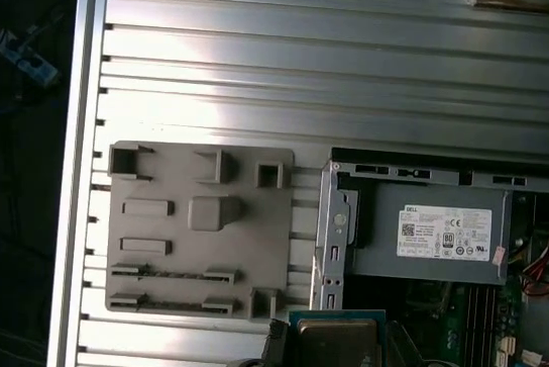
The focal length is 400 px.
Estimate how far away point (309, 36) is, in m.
0.492
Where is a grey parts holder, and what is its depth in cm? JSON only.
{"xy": [200, 216], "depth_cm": 34.2}
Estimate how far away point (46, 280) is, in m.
1.317
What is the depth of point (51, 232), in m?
1.315
